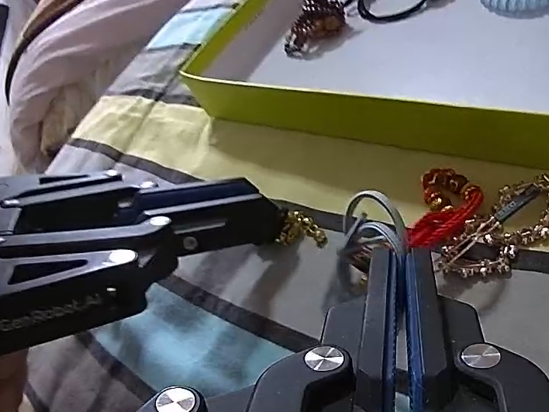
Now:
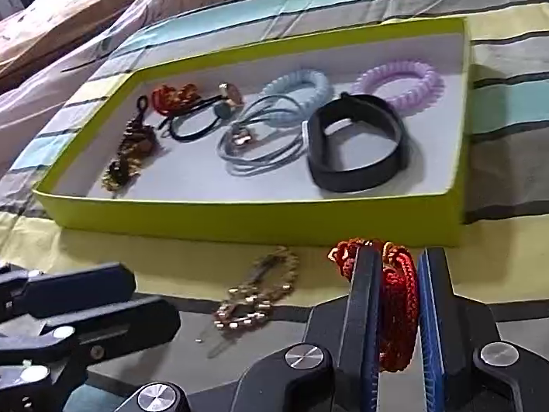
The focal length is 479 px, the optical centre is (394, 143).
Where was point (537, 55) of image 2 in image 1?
out of view
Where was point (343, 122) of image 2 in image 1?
out of view
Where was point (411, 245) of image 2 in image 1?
out of view
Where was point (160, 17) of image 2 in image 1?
out of view
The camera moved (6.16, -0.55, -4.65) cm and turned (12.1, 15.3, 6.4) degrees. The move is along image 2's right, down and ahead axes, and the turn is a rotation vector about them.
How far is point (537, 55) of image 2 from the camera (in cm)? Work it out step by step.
In image 1: out of view, so can't triangulate
Depth ≈ 29.4 cm
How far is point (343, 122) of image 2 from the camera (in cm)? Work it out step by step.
In image 1: out of view, so can't triangulate
Depth ≈ 28.4 cm
